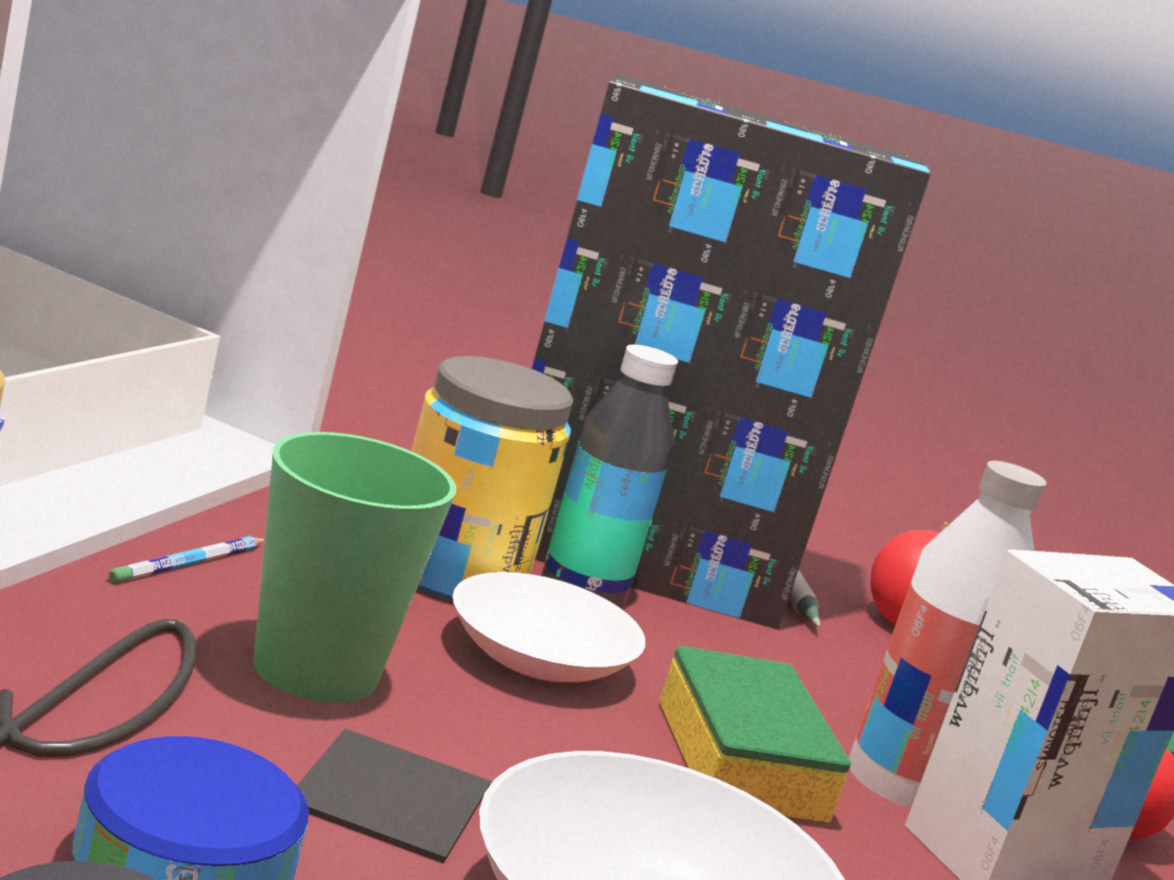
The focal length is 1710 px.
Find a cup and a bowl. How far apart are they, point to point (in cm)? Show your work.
Cup: at (342, 559), depth ≈ 77.8 cm
Bowl: at (547, 627), depth ≈ 94.9 cm
Gap across the image ≈ 10.2 cm
Depth gap = 94.9 − 77.8 = 17.1 cm
Total distance = √(gap across the image² + depth gap²) = √(10.2² + 17.1²) = 19.9 cm
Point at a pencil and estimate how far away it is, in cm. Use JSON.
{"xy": [182, 559], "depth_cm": 90.4}
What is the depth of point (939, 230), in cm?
294.3
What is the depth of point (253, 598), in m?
0.896
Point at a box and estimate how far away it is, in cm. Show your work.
Position in the image: (741, 315)
Edges: (638, 588), (772, 117)
Size in pixels = √((772 − 638)² + (588 − 117)²) = 490 px
True size ≈ 29.5 cm
Depth = focal length × true size ÷ size in pixels = 1710 × 29.5 ÷ 490 = 102.9 cm
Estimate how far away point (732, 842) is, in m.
0.748
